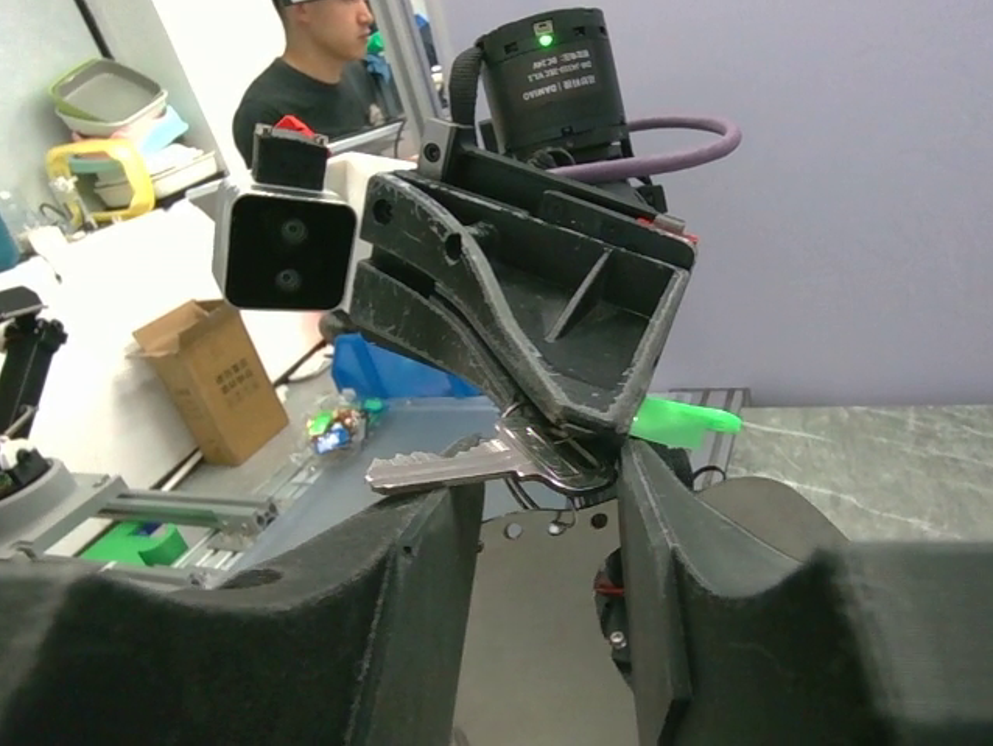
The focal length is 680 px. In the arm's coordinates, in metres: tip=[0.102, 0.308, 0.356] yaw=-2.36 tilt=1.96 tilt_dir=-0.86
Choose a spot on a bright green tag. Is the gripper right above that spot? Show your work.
Bright green tag: at (690, 416)
Where the gripper would land: (552, 453)
Gap right in the picture ≈ 0.032 m
Gap up in the picture ≈ 0.011 m
Picture right, in the arm's axes = (cos(yaw), sin(yaw)) = (cos(-2.36), sin(-2.36)) = (-0.710, -0.704)
Picture up, in the arm's axes = (-sin(yaw), cos(yaw)) = (0.704, -0.710)
Move = gap right × picture right + gap up × picture up = 0.032 × (-0.710, -0.704) + 0.011 × (0.704, -0.710) = (-0.015, -0.030) m
Target = tip + move = (0.102, 0.308) + (-0.015, -0.030) = (0.087, 0.278) m
Length of the move = √((-0.015)² + (-0.030)²) = 0.034 m
Lined up (within 0.02 m)? 0.034 ≥ 0.02, so no
